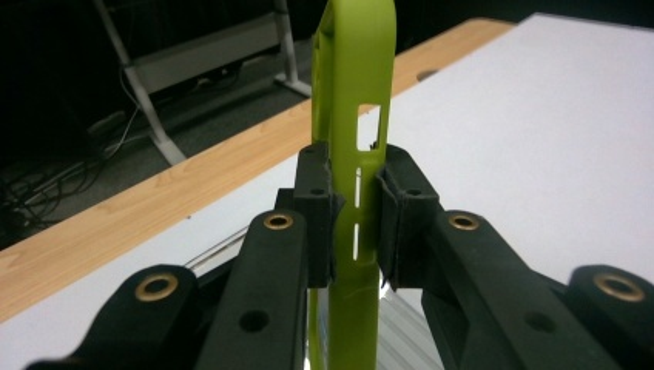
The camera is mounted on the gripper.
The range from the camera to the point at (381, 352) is 16.7 centimeters.
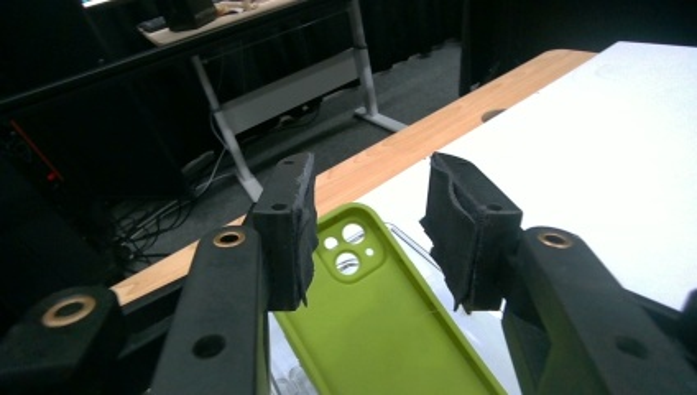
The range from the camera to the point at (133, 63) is 79.1 centimeters.
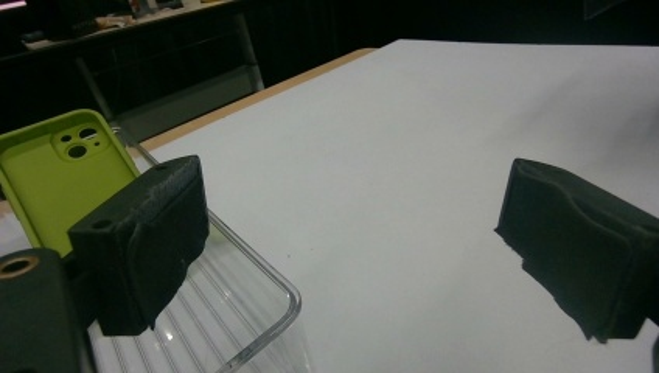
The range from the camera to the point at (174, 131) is 50.8 centimeters.
